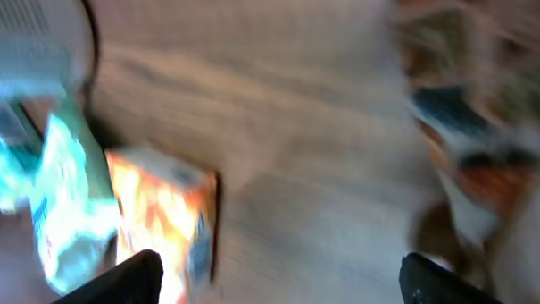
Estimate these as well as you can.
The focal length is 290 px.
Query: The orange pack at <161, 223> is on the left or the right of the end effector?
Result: left
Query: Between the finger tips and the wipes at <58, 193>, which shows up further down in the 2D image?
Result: the finger tips
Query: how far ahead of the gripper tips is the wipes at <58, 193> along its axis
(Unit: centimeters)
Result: about 6.3 cm
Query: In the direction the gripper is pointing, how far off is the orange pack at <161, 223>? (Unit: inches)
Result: about 1.2 in
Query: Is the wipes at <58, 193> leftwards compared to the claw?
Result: yes
